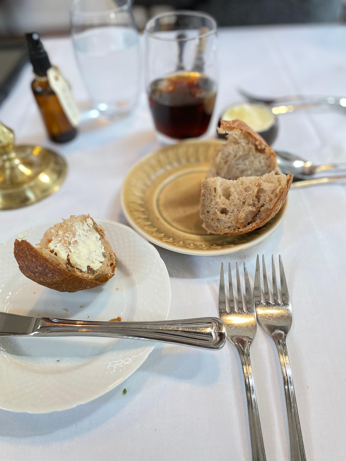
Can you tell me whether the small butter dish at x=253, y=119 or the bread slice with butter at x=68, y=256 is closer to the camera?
bread slice with butter
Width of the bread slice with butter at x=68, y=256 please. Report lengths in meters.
0.071
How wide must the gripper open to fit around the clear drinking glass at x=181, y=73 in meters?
0.072
